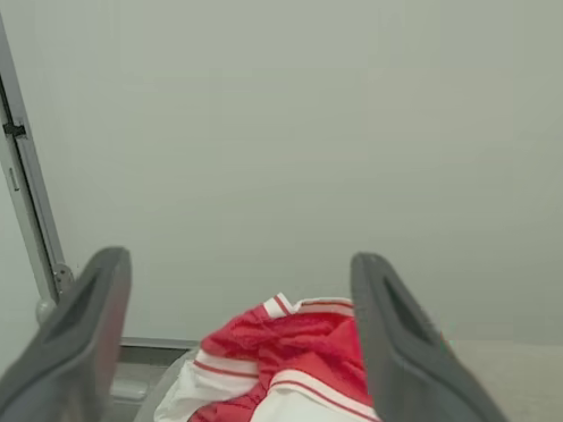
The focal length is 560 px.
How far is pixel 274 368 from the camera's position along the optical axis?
42.0 cm

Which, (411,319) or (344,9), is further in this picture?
(344,9)

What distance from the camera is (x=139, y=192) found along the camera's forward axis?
880 millimetres

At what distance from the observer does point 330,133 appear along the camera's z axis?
0.81 metres

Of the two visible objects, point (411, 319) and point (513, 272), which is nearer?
point (411, 319)

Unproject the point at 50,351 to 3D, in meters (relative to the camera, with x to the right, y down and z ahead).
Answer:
(-0.034, 0.020, 0.076)

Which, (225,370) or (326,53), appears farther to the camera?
(326,53)

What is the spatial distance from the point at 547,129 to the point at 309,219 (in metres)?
0.34

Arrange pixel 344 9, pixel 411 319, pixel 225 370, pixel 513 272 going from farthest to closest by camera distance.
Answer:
pixel 513 272 → pixel 344 9 → pixel 225 370 → pixel 411 319

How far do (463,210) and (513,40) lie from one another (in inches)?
9.31

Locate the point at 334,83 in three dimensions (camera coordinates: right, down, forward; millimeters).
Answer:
(71, -174, 777)

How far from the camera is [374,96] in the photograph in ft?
2.56

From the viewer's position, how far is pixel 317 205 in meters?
0.85

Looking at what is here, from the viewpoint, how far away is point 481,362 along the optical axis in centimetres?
50.4

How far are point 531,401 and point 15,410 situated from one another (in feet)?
1.54

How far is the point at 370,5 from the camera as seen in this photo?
2.402ft

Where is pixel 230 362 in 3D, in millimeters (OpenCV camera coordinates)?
(-38, 116, 415)

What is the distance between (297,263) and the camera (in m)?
0.90

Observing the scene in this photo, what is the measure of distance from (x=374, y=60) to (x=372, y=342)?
2.334 ft

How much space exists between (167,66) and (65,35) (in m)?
0.16

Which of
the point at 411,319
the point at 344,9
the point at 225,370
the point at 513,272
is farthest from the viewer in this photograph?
the point at 513,272

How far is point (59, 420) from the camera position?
0.227 feet
